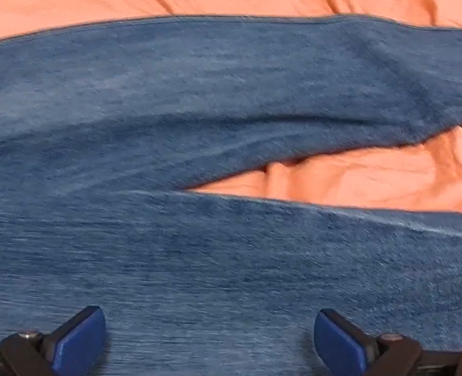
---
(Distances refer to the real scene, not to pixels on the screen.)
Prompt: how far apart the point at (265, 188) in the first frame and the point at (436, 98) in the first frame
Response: 185 mm

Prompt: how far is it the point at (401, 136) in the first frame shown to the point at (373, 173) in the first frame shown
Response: 51 mm

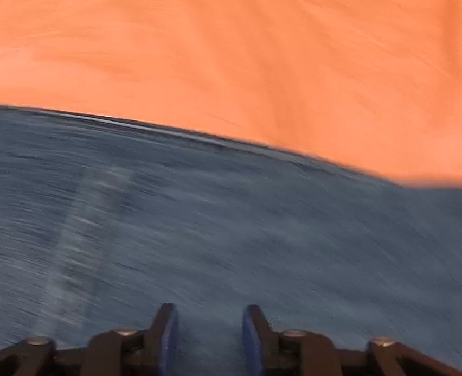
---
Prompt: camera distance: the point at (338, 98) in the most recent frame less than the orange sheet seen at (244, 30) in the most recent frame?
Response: Yes

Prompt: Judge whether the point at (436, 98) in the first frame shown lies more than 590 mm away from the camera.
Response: No

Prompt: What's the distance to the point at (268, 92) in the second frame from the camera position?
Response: 330 mm

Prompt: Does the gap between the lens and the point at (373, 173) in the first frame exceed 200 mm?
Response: Yes

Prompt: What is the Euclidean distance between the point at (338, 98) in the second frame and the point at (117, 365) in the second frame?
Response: 299 mm

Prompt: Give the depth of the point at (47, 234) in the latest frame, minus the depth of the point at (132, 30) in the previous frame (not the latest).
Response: -118 mm

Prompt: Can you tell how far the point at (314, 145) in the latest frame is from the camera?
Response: 293 mm

